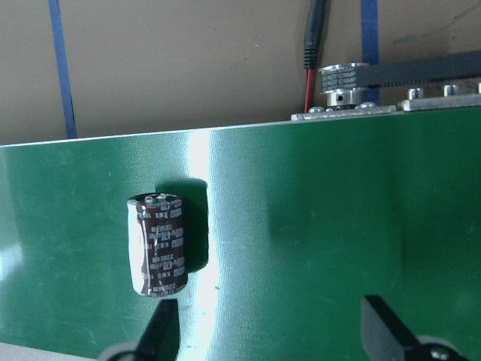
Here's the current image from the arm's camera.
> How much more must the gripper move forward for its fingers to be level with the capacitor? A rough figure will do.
about 0.03 meters
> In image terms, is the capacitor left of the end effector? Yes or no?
yes
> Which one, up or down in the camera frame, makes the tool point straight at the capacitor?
up
